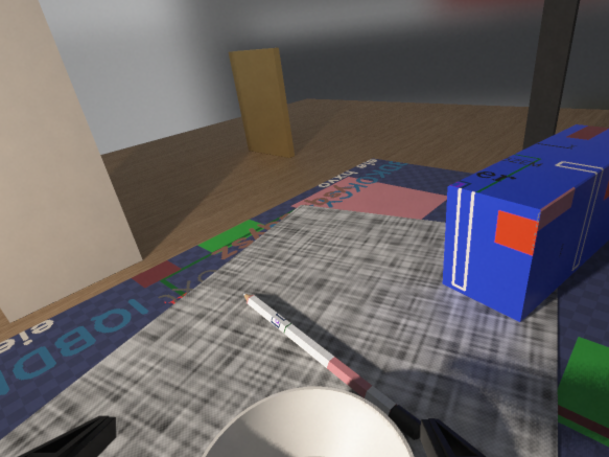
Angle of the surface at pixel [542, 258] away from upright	0 degrees
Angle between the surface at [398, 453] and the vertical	35 degrees
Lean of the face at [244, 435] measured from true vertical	39 degrees
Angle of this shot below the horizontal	27 degrees
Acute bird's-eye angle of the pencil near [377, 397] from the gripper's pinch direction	48 degrees
